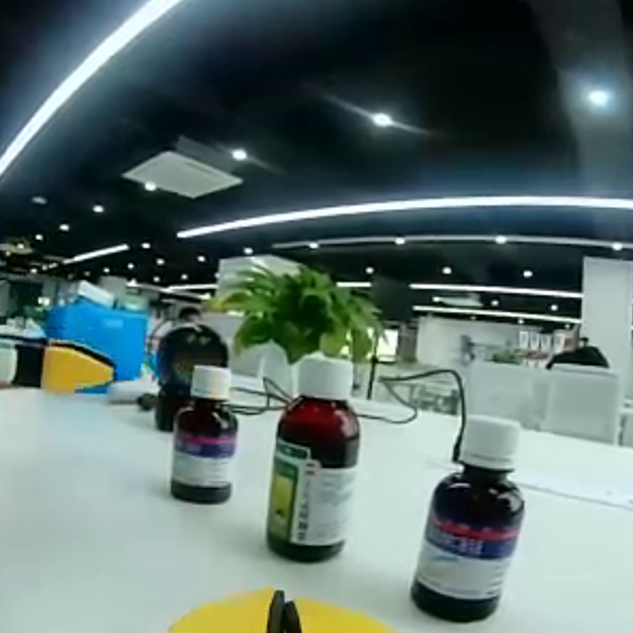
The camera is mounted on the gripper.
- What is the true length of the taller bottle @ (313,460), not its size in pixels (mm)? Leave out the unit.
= 116
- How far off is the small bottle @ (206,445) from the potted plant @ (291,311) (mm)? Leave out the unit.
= 689
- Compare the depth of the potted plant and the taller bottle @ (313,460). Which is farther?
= potted plant
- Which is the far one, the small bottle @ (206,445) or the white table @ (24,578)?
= small bottle
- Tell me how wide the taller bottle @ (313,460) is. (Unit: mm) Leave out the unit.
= 45
